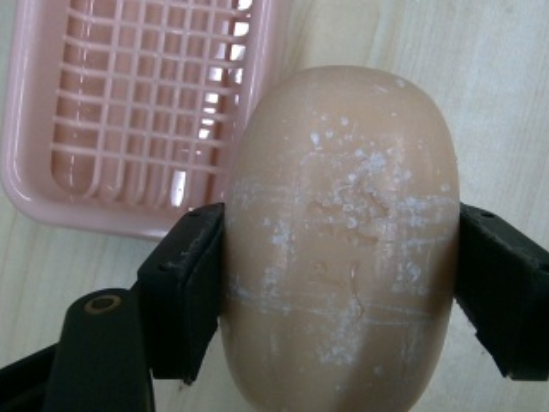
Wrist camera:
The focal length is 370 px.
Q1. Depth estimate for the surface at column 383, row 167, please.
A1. The surface at column 383, row 167 lies at roughly 74 mm from the camera.

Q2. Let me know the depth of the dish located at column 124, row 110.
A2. The dish located at column 124, row 110 sits 145 mm from the camera.

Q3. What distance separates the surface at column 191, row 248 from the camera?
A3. The range from the camera to the surface at column 191, row 248 is 76 mm.

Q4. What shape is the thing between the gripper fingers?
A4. It is a rounded oval.

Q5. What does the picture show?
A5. A black gripper holds a tan, soap-like object with white marks beside a pink plastic tray with a grid, over a light wood-grain surface.

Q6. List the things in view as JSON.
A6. ["tan oval object with white marks", "pink plastic tray with a grid", "black gripper fingers", "light wood-grain surface"]

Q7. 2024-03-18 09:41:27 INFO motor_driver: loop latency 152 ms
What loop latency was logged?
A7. The logged loop latency was 152 ms.

